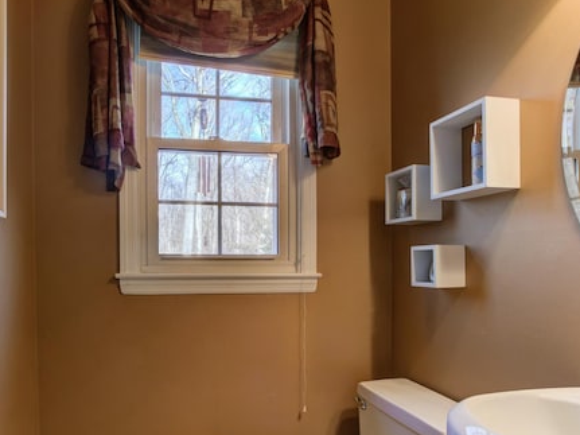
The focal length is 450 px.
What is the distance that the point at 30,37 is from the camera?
1.57m

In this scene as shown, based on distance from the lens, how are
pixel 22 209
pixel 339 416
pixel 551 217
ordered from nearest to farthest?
pixel 551 217
pixel 22 209
pixel 339 416

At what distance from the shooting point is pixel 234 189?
69.3 inches

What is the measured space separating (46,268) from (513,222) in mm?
1517

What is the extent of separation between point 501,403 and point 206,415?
3.67 feet

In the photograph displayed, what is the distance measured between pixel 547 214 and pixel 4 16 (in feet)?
4.95

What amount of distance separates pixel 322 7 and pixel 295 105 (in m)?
0.38

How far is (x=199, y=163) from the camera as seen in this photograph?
1736 millimetres

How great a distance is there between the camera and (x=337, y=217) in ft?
5.93

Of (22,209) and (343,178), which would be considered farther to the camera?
(343,178)

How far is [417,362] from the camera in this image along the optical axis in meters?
1.63

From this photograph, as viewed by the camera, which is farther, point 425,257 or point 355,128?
point 355,128

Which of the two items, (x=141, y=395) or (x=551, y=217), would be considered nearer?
(x=551, y=217)

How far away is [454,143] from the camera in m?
1.44

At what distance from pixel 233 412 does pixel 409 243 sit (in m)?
0.93

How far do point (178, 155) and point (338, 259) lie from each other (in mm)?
750

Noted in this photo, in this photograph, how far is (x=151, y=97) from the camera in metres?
1.71

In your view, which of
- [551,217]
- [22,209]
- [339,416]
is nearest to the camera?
[551,217]

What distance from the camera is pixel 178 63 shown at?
1670 mm

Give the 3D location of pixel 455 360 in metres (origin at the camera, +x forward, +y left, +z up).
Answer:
(1.42, -0.53, -0.46)

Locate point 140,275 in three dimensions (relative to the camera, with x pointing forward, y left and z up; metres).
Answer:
(1.60, 0.54, -0.21)

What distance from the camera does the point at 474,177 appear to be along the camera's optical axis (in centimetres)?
125

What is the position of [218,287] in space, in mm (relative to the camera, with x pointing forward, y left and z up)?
(1672, 271, -266)
